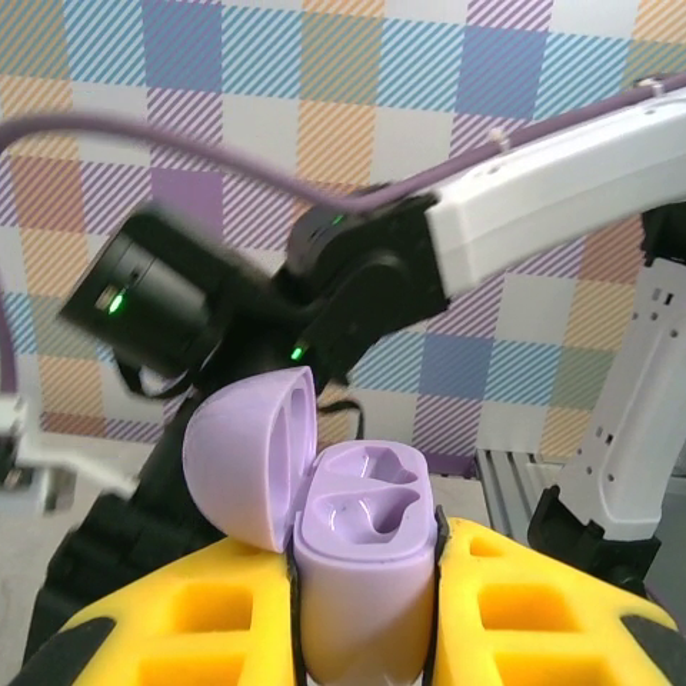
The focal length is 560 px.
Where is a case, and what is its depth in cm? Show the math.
Pixel: (363, 550)
Endpoints: (242, 380), (425, 652)
Size in pixels = √((425 − 242)² + (652 − 380)²) = 328 px
Real size ≈ 4.5 cm
Distance from the camera = focal length × real size ÷ size in pixels = 560 × 4.5 ÷ 328 = 7.7 cm
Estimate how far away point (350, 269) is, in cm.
24.8
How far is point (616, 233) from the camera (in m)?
0.665
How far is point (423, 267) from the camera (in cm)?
26.5
